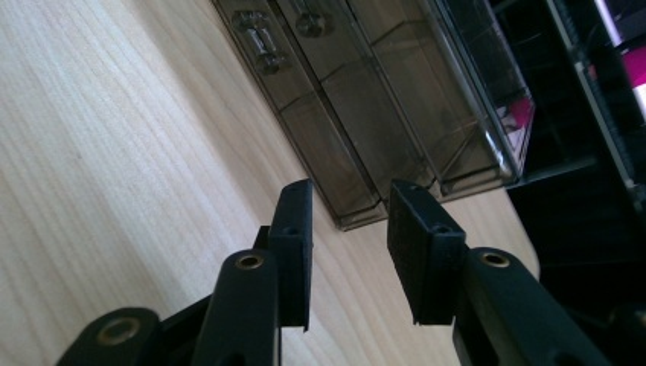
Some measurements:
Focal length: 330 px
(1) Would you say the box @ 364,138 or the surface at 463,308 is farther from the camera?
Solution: the box @ 364,138
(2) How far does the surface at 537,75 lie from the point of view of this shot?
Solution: approximately 144.4 cm
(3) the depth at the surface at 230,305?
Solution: approximately 5.5 cm
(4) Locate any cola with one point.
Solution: The camera can't see the cola from here.
